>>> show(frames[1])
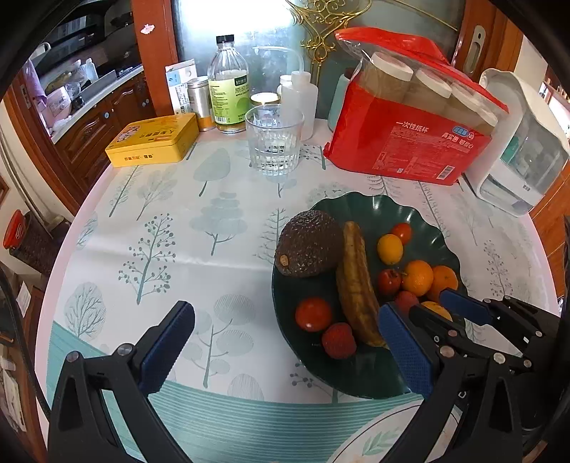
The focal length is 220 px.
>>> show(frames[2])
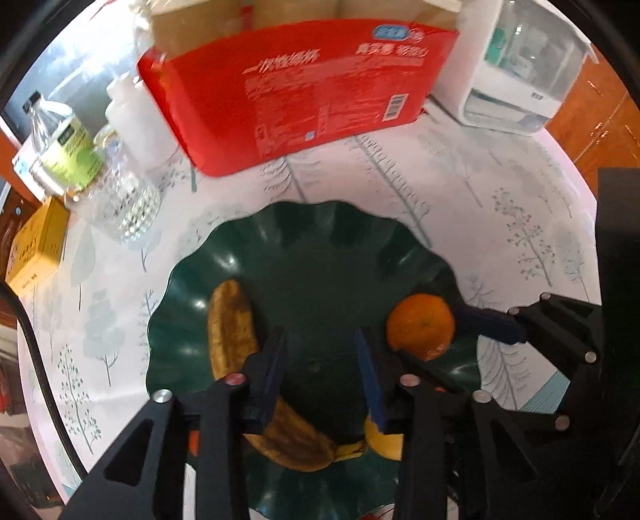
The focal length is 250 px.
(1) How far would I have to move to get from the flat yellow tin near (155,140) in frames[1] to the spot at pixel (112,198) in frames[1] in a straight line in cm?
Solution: 12.5
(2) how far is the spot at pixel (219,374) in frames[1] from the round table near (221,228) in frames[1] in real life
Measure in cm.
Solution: 17.1
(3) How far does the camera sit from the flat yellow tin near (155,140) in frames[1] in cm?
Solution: 29.7
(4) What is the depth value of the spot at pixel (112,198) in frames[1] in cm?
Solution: 29.0
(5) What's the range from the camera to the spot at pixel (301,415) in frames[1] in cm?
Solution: 16.1
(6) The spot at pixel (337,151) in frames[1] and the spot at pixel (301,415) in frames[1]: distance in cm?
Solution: 34.5
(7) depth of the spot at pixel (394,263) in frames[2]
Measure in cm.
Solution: 17.8
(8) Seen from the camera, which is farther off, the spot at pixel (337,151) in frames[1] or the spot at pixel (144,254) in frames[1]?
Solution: spot at pixel (337,151) in frames[1]
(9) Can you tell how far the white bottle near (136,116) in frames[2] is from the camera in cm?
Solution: 16.6
